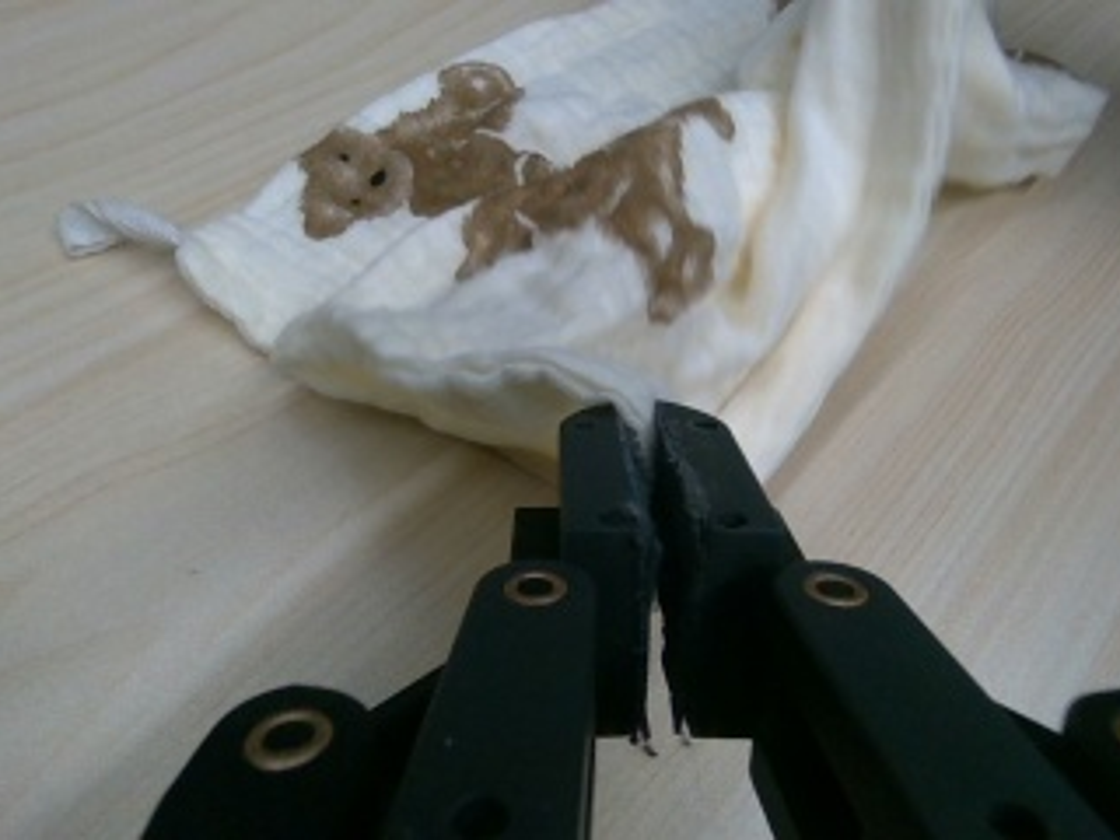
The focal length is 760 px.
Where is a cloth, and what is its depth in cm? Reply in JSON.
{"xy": [610, 218], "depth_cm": 14.7}
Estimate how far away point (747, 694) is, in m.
0.08
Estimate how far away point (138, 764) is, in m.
0.12
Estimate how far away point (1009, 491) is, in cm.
17.4
